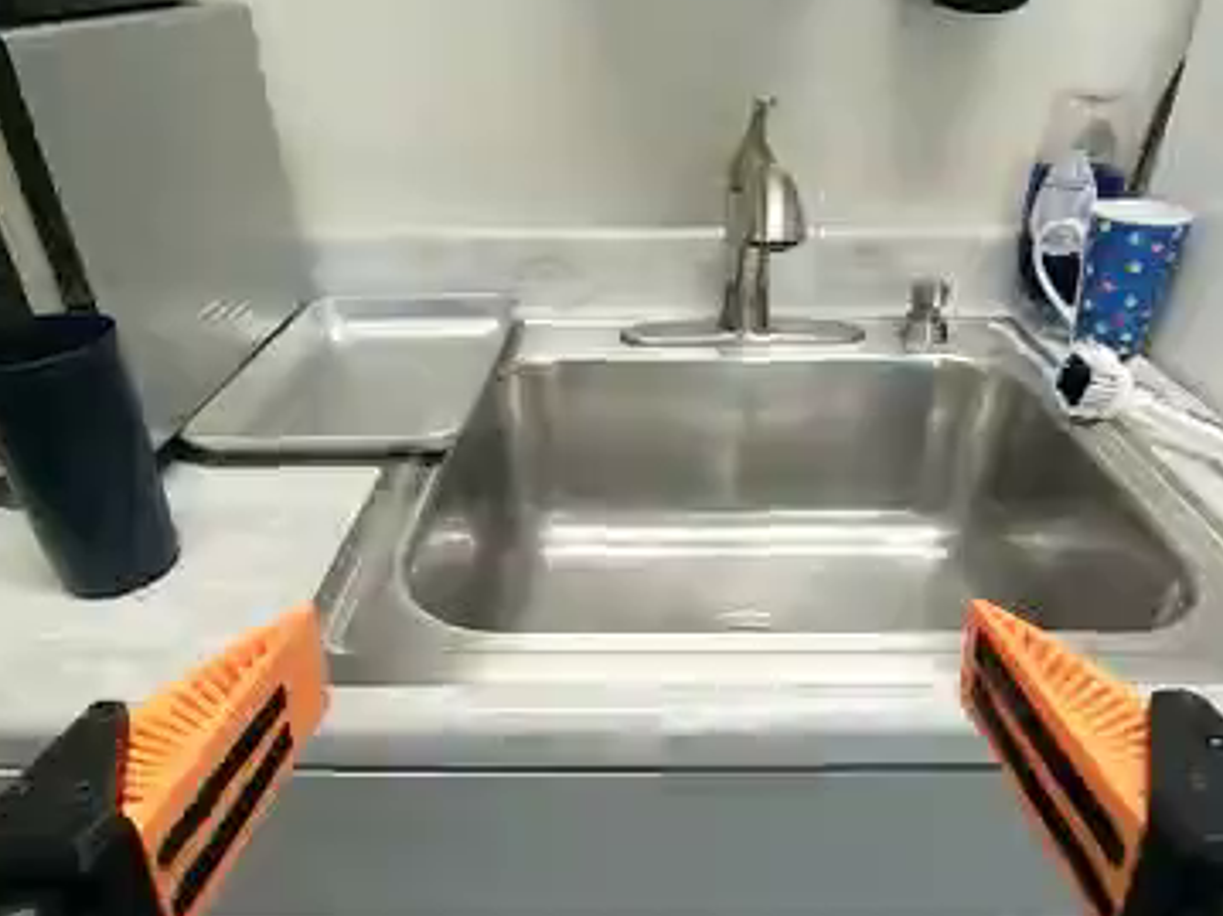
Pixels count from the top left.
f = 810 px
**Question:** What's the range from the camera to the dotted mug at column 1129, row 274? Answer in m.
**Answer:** 0.712 m from the camera.

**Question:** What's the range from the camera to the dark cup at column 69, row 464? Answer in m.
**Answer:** 0.446 m from the camera.

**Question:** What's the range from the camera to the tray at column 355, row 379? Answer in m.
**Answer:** 0.740 m from the camera.

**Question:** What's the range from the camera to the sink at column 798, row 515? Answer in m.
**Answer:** 0.826 m from the camera.

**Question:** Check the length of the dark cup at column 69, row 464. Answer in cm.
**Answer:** Approximately 17.1 cm.

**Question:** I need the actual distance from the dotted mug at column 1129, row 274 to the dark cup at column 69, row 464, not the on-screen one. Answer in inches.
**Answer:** It's about 32.1 in.

